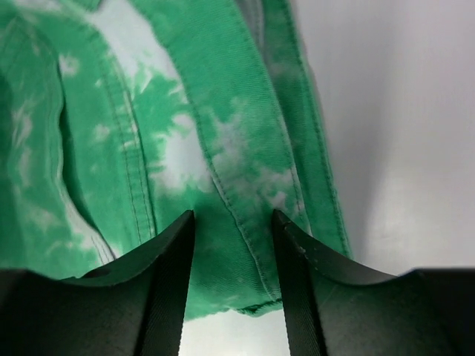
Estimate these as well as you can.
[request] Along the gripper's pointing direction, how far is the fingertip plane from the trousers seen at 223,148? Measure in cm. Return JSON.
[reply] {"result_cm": 1.9}
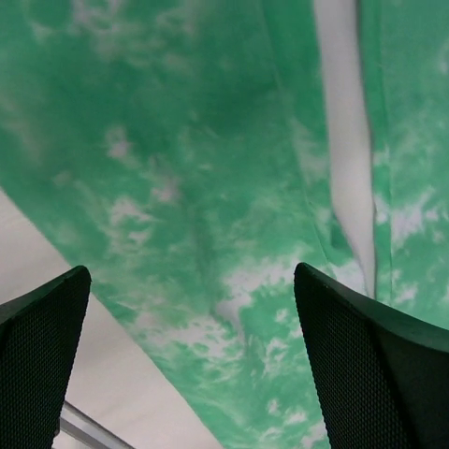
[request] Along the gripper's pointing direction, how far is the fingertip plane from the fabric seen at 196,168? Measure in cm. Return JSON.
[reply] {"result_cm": 5.6}
